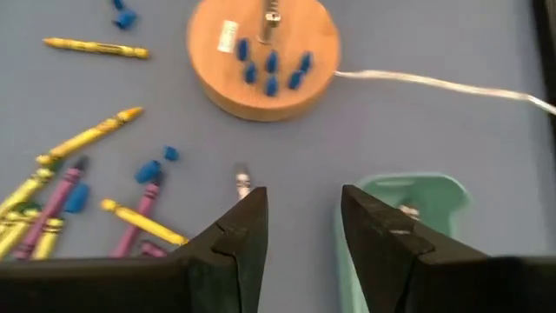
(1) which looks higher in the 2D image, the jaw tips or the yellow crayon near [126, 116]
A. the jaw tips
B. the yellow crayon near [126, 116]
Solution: B.
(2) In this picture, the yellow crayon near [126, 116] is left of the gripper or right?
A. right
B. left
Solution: B.
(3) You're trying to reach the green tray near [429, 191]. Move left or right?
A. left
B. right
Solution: B.
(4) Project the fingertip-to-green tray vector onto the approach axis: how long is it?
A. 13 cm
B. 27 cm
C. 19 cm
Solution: A.
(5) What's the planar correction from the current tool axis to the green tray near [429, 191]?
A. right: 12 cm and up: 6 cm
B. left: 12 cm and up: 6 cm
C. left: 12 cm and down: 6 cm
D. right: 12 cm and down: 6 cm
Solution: D.
